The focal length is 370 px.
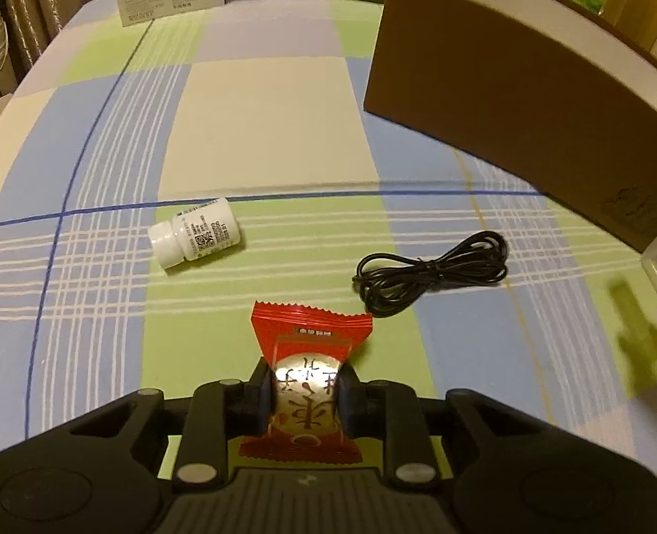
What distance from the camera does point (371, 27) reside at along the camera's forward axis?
36.9cm

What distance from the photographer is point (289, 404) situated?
12.8 centimetres

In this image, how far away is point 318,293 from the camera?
20.1 cm

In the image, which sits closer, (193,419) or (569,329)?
(193,419)

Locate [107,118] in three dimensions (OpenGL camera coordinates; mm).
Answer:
(-180, 125, -253)

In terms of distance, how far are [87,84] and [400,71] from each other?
0.286 meters

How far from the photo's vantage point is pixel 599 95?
17.8 centimetres

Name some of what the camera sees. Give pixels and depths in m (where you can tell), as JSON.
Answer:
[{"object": "white bottle", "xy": [194, 238], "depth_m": 0.186}, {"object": "red candy", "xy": [307, 373], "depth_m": 0.132}, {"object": "coiled black cable", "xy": [432, 271]}]

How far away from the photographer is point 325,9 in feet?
1.263

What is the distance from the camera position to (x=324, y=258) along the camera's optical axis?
21.3 cm

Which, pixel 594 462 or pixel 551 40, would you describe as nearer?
pixel 594 462

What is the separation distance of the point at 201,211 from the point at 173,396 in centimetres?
9.6

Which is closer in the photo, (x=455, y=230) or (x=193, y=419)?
(x=193, y=419)

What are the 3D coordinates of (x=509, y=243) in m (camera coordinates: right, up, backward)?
(0.125, 0.017, -0.237)

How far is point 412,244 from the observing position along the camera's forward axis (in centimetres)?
22.6

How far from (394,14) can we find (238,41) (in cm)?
19.3

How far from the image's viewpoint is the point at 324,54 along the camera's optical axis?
0.324 metres

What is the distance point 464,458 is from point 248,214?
18.4 cm
